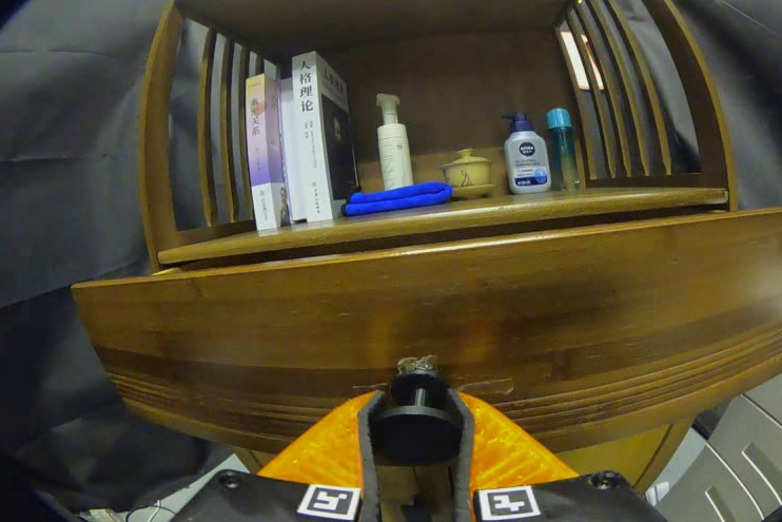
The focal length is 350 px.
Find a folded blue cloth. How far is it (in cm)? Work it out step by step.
Pixel: (398, 197)
Edge pixels: (345, 205), (452, 190)
Apparent size = √((452 - 345)² + (205 - 190)²) = 108 px
Actual size ≈ 13.7 cm
Distance = focal length · actual size / apparent size = 350 · 13.7 / 108 = 44.4 cm
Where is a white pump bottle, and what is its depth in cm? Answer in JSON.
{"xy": [393, 146], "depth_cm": 46.6}
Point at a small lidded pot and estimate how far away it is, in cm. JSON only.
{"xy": [466, 173], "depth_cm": 47.8}
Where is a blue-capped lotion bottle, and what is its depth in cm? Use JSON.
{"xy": [526, 156], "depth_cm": 46.4}
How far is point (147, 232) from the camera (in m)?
0.266
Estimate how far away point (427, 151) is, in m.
0.567
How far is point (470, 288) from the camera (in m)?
0.156
